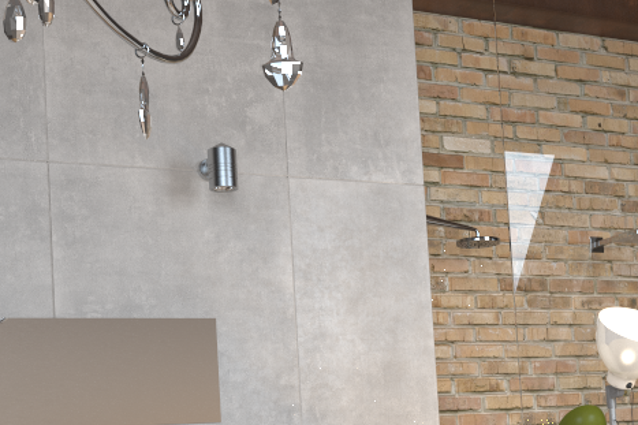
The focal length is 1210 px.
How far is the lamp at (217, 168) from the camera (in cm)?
434.0
